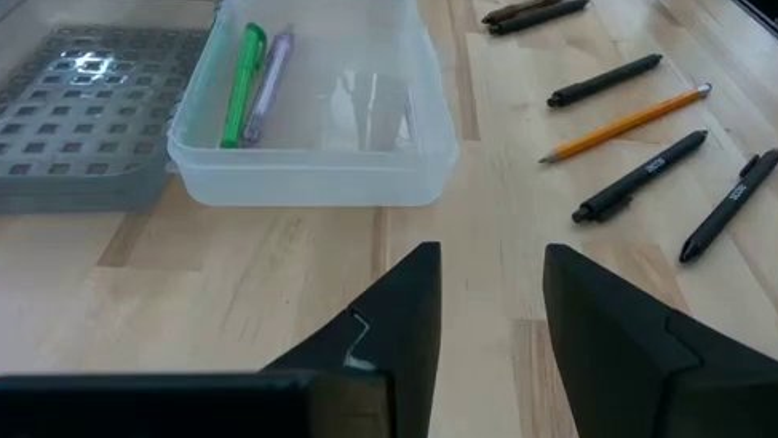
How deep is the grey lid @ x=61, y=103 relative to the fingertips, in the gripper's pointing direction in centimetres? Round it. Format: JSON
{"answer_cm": 20}

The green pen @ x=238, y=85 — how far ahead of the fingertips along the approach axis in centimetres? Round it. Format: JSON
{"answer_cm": 22}

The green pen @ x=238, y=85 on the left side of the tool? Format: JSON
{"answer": true}

